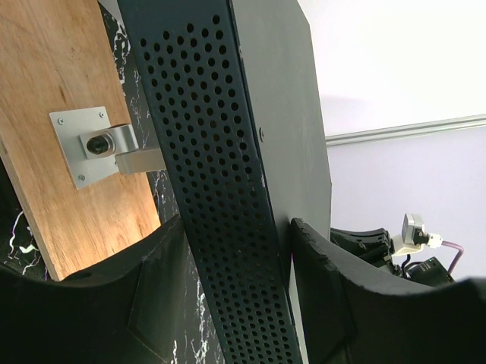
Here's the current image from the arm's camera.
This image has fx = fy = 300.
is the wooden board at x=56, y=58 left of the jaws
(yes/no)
Yes.
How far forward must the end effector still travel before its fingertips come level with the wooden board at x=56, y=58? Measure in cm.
That'd be 28.2 cm.
